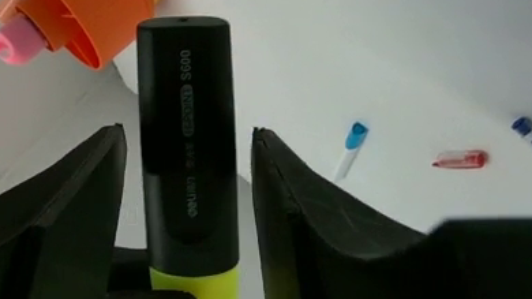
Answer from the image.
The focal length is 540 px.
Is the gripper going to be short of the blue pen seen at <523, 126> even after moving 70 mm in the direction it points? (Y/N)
Y.
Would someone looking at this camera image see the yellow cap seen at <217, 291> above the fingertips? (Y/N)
N.
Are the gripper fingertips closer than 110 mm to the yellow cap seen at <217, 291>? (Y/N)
Y.
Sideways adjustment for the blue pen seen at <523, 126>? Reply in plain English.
Laterally, the blue pen seen at <523, 126> lies away from the gripper tips by 187 mm to the right.
